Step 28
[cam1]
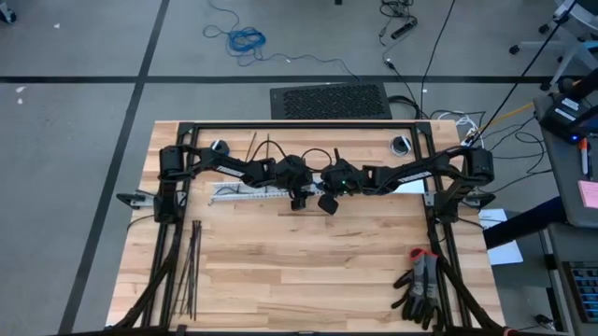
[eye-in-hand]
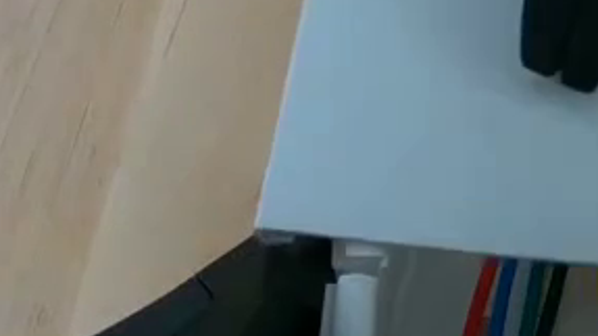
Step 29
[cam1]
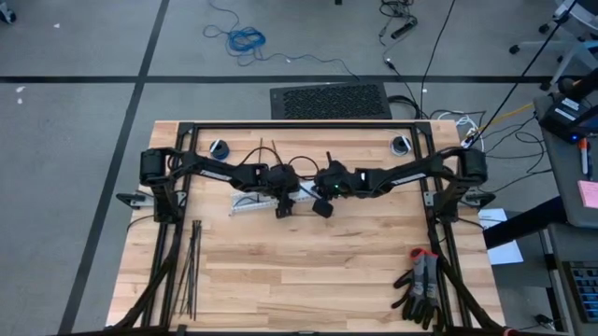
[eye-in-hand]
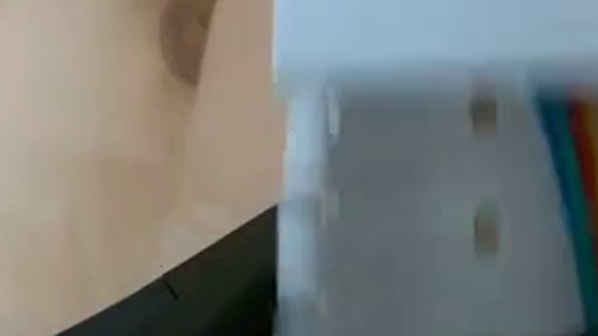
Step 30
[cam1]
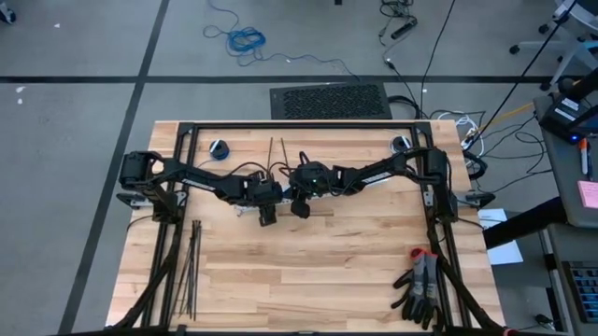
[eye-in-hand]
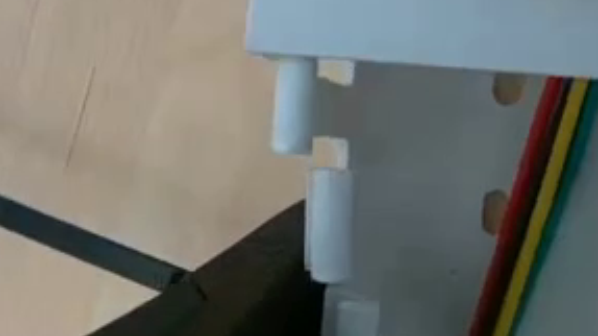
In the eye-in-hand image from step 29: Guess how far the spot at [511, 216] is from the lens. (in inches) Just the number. 3.9
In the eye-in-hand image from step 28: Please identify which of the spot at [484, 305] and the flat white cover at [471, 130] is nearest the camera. flat white cover at [471, 130]
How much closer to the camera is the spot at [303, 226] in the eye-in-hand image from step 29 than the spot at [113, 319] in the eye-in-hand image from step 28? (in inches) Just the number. 1.3
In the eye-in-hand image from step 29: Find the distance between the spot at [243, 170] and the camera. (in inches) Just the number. 4.9
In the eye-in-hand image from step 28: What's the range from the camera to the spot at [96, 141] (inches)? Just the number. 5.3
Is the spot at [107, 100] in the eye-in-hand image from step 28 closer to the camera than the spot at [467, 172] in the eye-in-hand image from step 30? no
